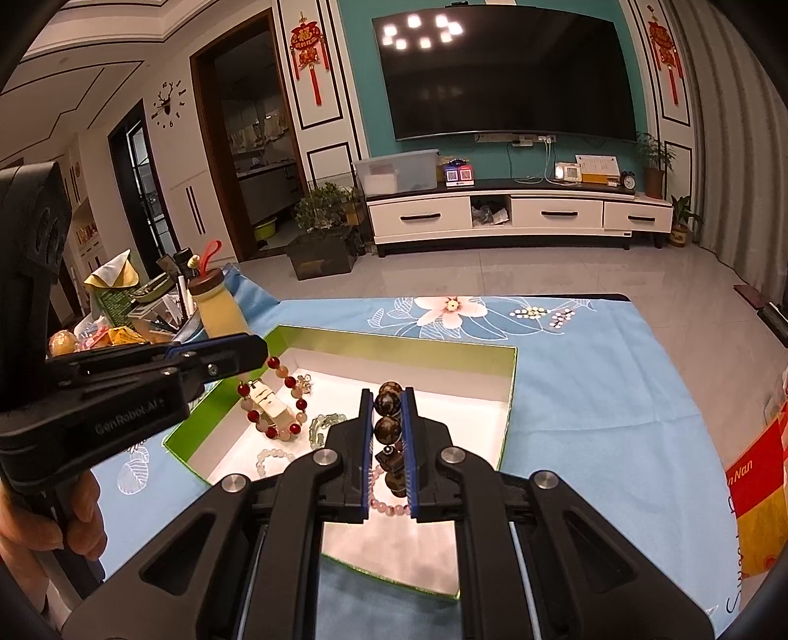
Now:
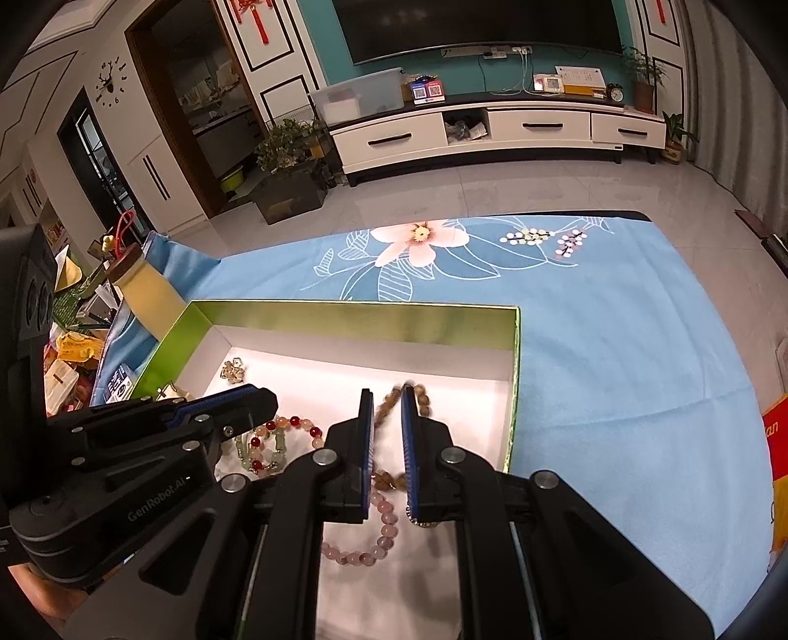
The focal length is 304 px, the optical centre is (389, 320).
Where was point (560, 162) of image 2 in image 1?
[572, 249]
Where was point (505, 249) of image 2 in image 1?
[512, 320]
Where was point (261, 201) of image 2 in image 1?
[295, 256]
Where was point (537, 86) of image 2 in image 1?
[558, 175]
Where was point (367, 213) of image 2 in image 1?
[392, 284]
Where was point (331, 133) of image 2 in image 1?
[368, 204]
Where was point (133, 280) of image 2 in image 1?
[213, 299]
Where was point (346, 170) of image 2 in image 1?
[377, 241]
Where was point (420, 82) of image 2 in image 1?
[453, 166]
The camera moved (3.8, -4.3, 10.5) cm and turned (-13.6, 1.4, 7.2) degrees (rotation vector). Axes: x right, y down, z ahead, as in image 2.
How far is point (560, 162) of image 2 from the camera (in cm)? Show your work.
In image 1: (572, 249)
Lens distortion: too large to triangulate
Estimated depth ≈ 137.1 cm
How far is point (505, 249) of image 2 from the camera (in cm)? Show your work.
In image 1: (512, 320)
Lens distortion: too large to triangulate
Estimated depth ≈ 29.1 cm
